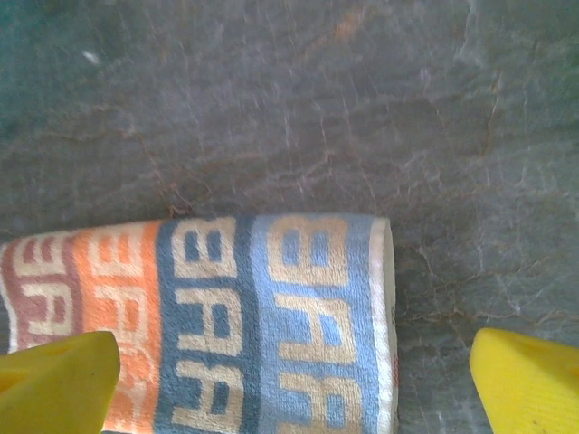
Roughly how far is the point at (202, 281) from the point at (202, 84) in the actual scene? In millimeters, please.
124 mm.
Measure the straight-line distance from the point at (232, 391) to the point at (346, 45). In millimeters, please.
197 mm.
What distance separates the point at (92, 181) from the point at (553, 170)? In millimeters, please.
278 mm.
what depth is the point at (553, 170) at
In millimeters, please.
160 mm.
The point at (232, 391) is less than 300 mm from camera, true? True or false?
True.
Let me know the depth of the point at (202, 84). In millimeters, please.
225 mm.
